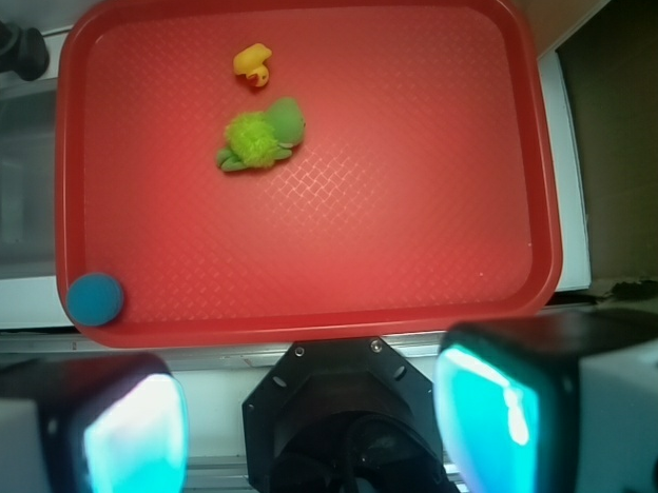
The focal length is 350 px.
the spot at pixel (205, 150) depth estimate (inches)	11
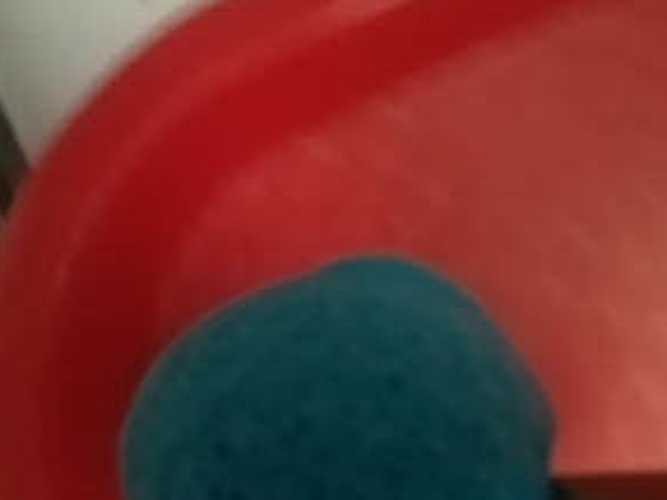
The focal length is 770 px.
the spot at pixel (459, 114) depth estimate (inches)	4
